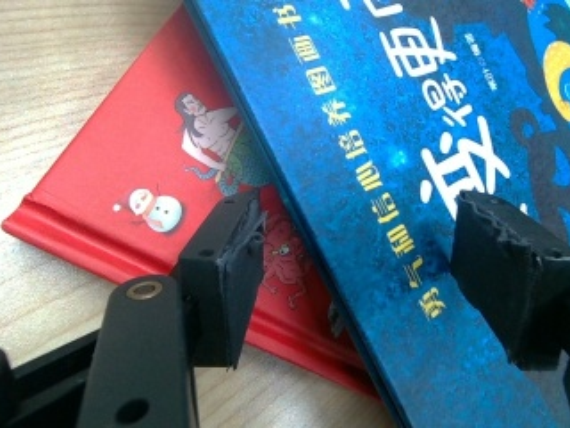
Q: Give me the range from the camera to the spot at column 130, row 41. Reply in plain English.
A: Looking through the camera, the spot at column 130, row 41 is about 4.7 in away.
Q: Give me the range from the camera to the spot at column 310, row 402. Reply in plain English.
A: Looking through the camera, the spot at column 310, row 402 is about 4.7 in away.
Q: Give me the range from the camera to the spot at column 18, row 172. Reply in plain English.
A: Looking through the camera, the spot at column 18, row 172 is about 4.1 in away.
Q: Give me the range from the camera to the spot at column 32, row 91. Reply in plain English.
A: Looking through the camera, the spot at column 32, row 91 is about 4.3 in away.
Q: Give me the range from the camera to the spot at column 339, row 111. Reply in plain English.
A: Looking through the camera, the spot at column 339, row 111 is about 3.7 in away.
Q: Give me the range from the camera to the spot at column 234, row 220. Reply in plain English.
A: Looking through the camera, the spot at column 234, row 220 is about 3.2 in away.
